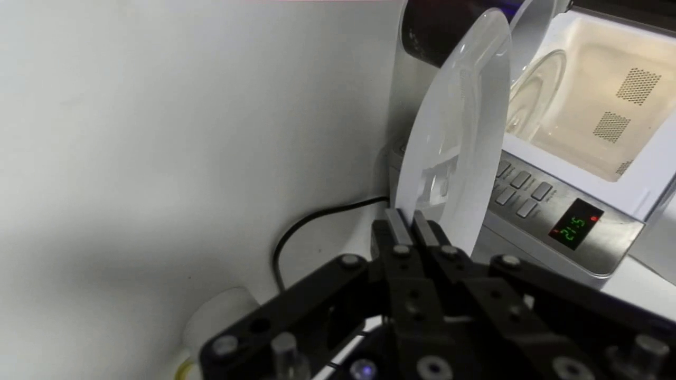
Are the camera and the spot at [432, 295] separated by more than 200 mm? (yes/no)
no

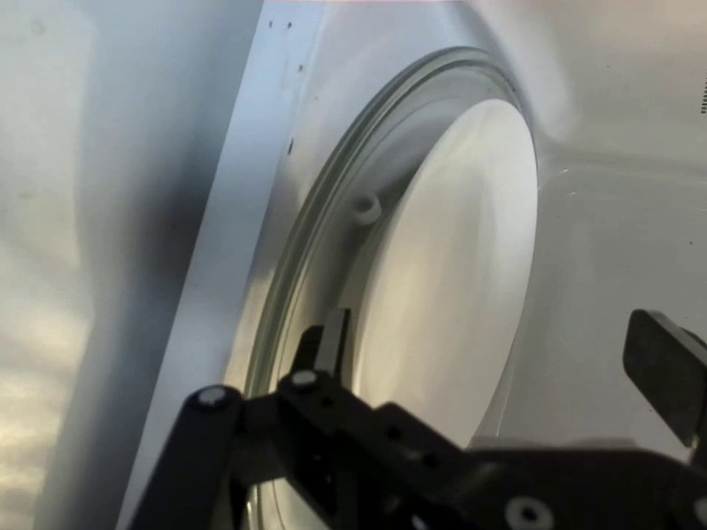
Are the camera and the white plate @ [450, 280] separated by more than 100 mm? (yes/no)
yes

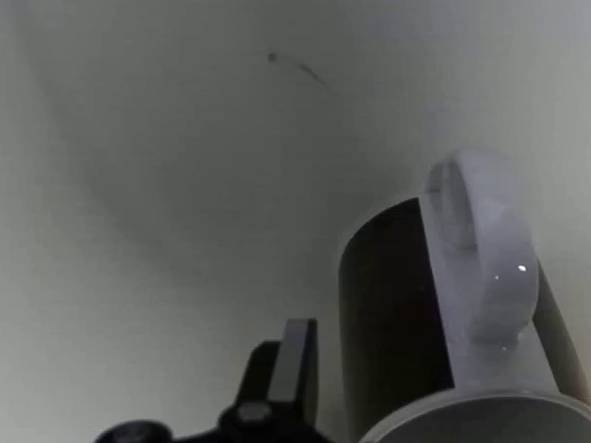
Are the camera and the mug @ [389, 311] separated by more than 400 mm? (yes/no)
no

